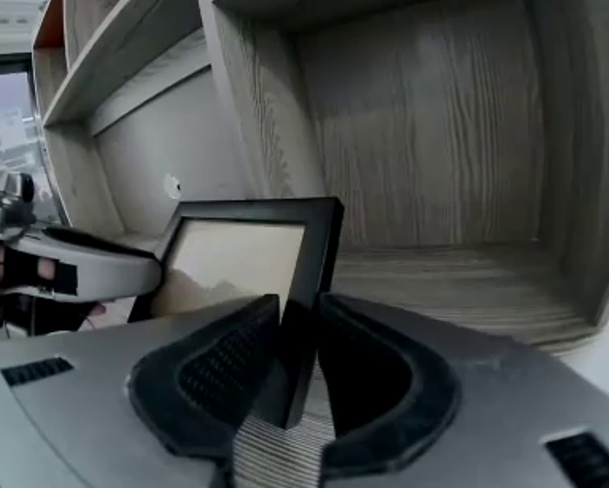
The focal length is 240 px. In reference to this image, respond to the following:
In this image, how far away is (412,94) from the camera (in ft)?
0.642

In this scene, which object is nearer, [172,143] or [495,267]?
[495,267]

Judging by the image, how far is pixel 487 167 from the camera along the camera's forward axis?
203mm

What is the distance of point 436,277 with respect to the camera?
0.742ft

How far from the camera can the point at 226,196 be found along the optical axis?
36.7 cm

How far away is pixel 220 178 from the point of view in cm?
35.5

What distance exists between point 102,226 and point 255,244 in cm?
65.1

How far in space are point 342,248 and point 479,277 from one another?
166 millimetres

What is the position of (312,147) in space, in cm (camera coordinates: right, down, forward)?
(0.9, -10.8, 25.4)

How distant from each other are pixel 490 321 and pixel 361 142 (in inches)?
8.23

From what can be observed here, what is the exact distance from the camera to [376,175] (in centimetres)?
25.7

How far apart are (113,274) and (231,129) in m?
0.123

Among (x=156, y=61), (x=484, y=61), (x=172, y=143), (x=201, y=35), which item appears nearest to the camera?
(x=484, y=61)

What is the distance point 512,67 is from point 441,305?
0.755 feet

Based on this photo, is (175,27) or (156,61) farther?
(156,61)

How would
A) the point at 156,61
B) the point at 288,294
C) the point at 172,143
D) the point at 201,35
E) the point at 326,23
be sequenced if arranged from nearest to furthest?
the point at 288,294 < the point at 326,23 < the point at 201,35 < the point at 156,61 < the point at 172,143

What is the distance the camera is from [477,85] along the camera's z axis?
0.165m

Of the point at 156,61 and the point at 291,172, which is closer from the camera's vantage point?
the point at 291,172

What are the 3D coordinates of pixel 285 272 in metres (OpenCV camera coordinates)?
(-0.010, 0.016, 0.132)

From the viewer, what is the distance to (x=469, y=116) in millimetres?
185

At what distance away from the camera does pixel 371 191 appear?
26.9 cm

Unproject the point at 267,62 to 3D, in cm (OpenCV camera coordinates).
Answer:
(-3.2, -15.2, 16.4)

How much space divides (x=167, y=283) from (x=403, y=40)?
0.302 meters
